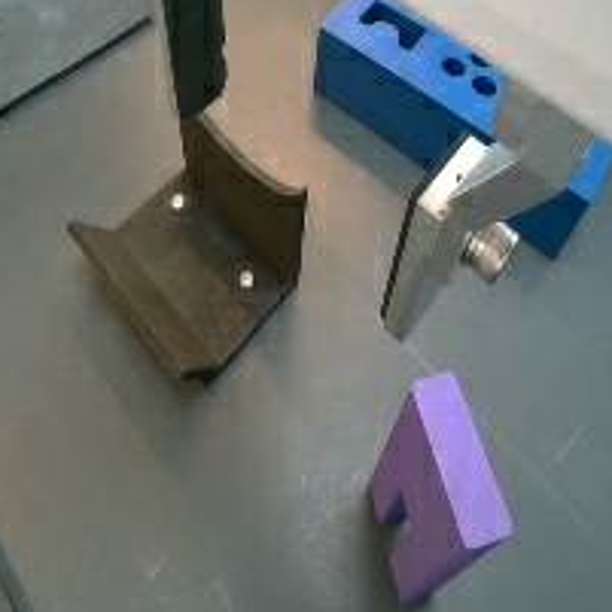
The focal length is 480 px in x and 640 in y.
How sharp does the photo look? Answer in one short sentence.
The photo looks slightly soft and low in resolution.
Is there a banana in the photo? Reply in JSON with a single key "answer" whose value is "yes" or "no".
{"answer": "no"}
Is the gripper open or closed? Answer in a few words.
It is open.
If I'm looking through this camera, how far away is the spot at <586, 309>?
approx. 14.0 inches
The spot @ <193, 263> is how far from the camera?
approx. 13.3 inches
